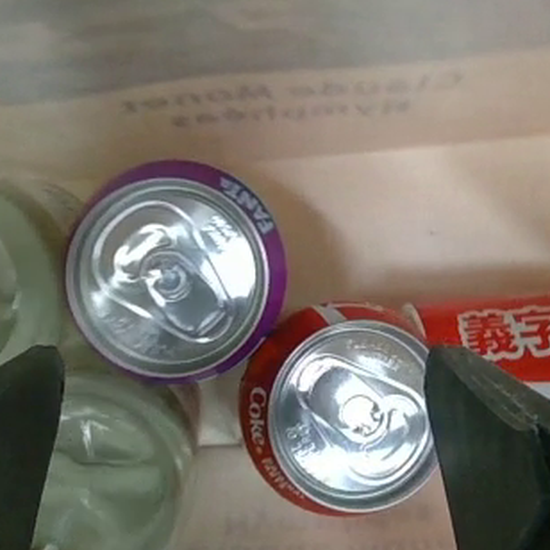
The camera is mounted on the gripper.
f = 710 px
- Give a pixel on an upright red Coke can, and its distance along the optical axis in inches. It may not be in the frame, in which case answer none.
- [349, 416], 7.8 inches
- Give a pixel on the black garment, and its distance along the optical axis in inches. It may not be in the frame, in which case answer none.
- none
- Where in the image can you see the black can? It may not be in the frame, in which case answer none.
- none
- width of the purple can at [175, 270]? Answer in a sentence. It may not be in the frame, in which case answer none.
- I'd put it at 2.2 inches.
